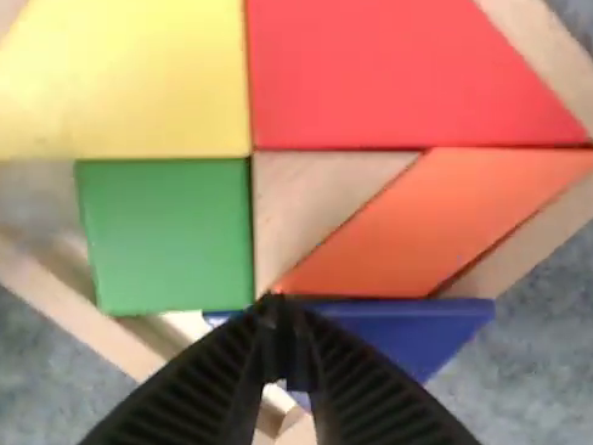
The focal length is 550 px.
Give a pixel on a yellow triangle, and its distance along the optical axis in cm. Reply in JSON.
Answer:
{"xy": [140, 69], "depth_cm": 10.9}

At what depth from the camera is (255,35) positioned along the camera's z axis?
10.5 cm

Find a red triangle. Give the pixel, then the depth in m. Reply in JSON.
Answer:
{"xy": [382, 44], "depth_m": 0.105}

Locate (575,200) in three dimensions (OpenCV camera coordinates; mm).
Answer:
(58, -5, 114)

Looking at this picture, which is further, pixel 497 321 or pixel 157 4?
pixel 497 321

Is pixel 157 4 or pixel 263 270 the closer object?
pixel 157 4

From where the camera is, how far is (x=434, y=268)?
0.122 metres

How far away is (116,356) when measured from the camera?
0.438ft

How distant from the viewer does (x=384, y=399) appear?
0.094 meters

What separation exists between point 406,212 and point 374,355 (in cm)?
3.2

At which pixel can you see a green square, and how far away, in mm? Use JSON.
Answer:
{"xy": [164, 232], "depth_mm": 122}

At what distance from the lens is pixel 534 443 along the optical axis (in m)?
0.147

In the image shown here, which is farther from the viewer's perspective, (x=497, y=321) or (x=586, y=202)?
(x=497, y=321)

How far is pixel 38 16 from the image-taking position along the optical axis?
0.355ft

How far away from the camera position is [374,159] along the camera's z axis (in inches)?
4.49

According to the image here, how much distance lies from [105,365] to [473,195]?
0.333 feet

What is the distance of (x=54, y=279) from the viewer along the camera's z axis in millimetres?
130

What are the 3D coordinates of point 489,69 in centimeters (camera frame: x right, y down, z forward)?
(3.7, -2.9, 10.5)

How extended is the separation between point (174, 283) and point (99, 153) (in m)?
0.033

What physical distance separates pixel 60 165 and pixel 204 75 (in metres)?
0.038
